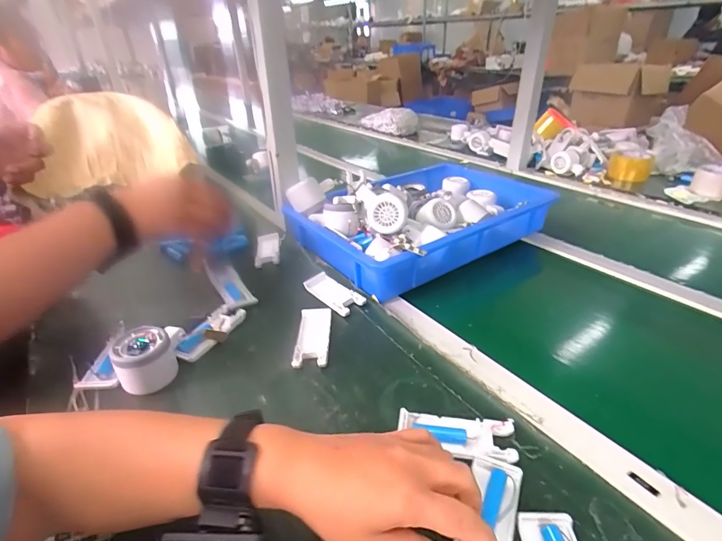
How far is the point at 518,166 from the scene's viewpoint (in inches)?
42.60

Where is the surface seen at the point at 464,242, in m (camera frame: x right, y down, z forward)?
(0.156, -0.042, 0.595)

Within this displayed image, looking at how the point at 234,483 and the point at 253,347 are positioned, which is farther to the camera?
the point at 253,347

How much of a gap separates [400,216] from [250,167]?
626 millimetres

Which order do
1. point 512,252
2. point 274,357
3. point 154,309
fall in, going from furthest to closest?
point 512,252 > point 154,309 > point 274,357

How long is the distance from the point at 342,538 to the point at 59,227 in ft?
1.536

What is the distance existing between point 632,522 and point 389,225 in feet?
1.354

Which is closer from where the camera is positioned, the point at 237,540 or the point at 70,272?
the point at 237,540

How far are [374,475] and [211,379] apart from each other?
269 mm

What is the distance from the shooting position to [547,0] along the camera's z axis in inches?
36.03

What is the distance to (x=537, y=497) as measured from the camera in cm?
32.5

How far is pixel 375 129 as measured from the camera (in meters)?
1.509

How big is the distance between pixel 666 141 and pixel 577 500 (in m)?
1.045

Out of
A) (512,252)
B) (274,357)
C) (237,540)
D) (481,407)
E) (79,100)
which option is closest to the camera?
(237,540)

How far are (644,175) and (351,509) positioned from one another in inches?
42.88

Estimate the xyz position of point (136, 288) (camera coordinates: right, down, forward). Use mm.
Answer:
(-332, 27, 581)

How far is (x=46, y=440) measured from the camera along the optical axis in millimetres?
263

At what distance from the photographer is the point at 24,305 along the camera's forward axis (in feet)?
1.707

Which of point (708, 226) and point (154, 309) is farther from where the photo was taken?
point (708, 226)

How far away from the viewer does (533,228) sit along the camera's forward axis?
71.7 centimetres

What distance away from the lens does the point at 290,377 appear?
0.449 metres

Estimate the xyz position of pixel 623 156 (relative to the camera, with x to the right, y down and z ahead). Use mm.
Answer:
(664, -289, 998)

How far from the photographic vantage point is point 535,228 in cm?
71.9
